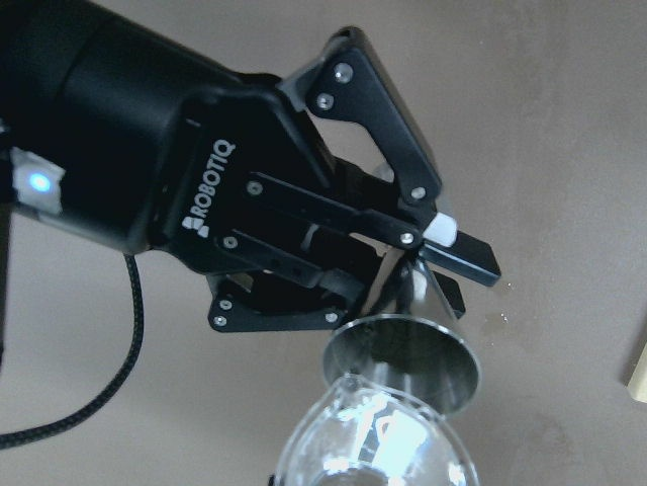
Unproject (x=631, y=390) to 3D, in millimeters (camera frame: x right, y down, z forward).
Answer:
(246, 119, 374)

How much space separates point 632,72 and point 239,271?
12.00 inches

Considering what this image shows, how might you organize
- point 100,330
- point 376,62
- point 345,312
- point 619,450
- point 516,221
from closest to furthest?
1. point 376,62
2. point 345,312
3. point 516,221
4. point 619,450
5. point 100,330

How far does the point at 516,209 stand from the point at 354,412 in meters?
0.296

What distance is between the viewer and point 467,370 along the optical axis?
5.08 inches

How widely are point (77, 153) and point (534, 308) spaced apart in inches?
14.17

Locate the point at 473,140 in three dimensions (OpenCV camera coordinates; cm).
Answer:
(11.3, -7.7, 35.4)

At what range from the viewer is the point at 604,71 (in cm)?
31.7

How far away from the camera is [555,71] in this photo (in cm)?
32.5

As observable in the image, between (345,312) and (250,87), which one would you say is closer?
(250,87)

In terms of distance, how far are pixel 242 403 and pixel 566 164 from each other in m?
0.388

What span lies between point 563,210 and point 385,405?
300 mm

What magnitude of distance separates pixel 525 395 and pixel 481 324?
7.8cm

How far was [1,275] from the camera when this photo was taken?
0.424 ft

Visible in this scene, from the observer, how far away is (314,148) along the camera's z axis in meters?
0.144

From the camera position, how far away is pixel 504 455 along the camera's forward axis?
0.439 m

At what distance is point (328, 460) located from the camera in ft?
0.349

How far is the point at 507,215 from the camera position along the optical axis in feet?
1.200

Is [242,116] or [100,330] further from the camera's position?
[100,330]

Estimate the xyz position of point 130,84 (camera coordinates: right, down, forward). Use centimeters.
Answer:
(-5.3, -4.3, 12.8)

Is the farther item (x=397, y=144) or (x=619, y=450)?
(x=619, y=450)

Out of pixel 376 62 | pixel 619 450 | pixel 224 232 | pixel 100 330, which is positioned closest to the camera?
pixel 376 62

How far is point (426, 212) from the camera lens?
0.505 feet
